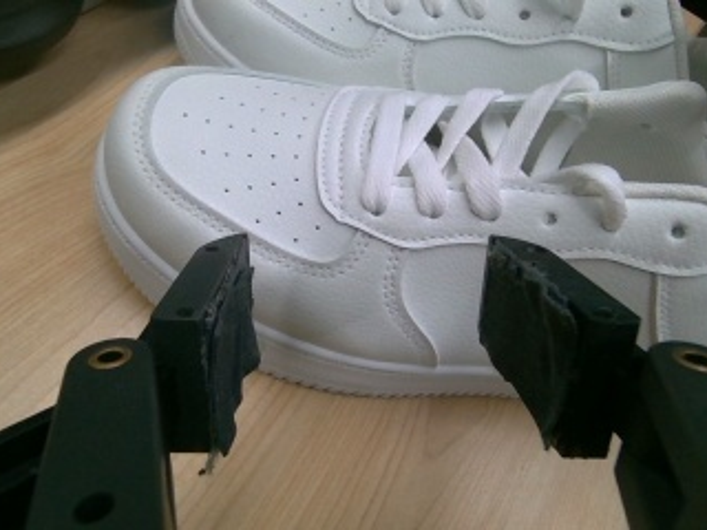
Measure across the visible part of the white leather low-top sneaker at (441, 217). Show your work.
Real span ≈ 10.0 cm
Edges: (440, 392), (443, 96)
Span in pixels = √((443 - 440)² + (392 - 96)²) = 296 px
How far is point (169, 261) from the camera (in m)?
0.15
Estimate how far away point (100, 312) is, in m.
0.17
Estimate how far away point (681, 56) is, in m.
0.17
